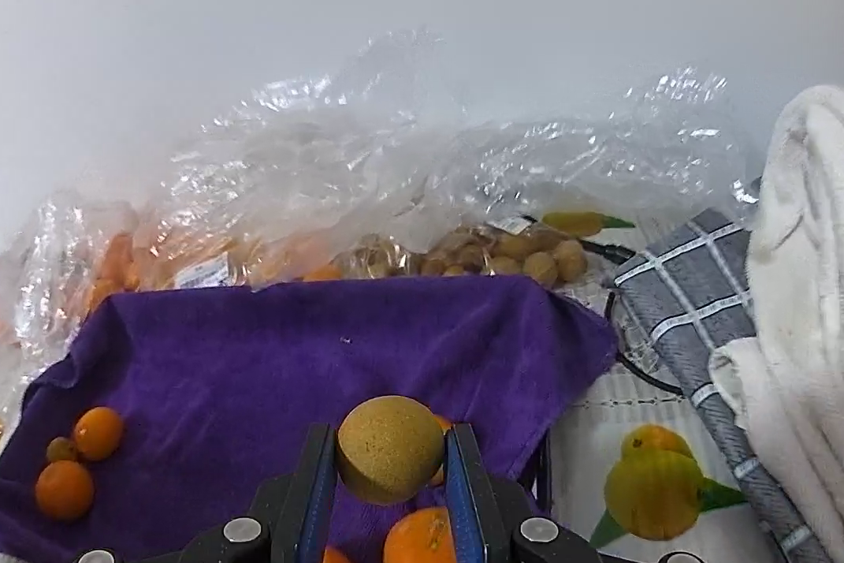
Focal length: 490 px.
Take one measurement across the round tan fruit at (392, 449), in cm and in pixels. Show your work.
True size ≈ 2.7 cm
Endpoints: (392, 395), (392, 504)
Size in the image = 504 - 395 = 109 px
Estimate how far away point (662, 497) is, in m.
0.192
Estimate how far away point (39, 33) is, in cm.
32.0
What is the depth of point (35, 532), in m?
0.214
